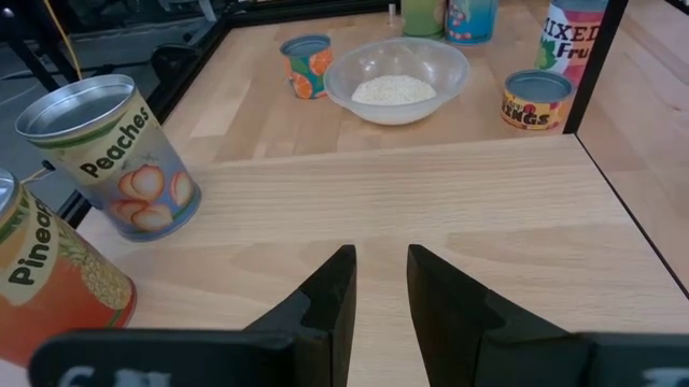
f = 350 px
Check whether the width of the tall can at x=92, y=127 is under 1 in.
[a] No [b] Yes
[a]
